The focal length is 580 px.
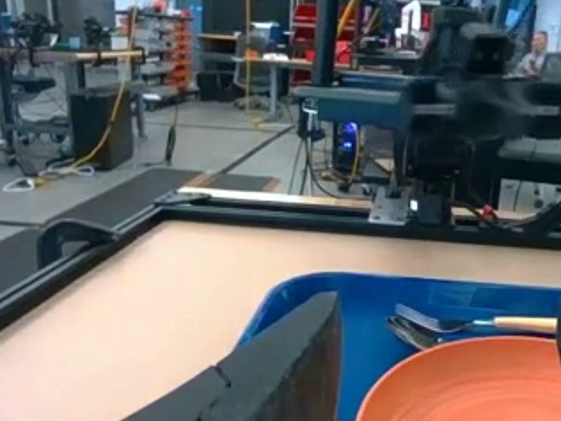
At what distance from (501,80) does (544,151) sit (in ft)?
2.210

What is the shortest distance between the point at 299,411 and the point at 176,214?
82.1cm

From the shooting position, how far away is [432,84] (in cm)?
58.6

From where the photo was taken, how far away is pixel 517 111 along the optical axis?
1.866ft

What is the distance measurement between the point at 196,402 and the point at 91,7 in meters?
6.282

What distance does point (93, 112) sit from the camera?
5145mm

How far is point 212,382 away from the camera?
7.4 cm

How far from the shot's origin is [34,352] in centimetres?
53.7

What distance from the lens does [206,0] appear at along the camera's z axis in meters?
5.906

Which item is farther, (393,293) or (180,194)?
(180,194)

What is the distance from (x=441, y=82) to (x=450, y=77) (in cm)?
1.3

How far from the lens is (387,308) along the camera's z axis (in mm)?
595

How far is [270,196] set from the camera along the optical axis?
953mm

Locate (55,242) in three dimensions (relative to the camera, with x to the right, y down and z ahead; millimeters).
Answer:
(-257, 38, 742)

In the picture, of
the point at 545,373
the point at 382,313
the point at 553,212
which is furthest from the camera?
the point at 553,212

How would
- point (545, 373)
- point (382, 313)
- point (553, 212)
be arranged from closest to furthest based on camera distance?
point (545, 373) < point (382, 313) < point (553, 212)

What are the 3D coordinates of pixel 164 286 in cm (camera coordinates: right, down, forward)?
(-12.1, 8.3, 66.0)

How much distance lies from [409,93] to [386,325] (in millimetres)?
240

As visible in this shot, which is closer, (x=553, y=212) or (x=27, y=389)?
(x=27, y=389)

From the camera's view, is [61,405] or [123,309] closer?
[61,405]

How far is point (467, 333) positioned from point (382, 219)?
30.5 cm

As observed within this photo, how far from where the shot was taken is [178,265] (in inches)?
28.40

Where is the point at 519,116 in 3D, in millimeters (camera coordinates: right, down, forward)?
(249, -99, 569)
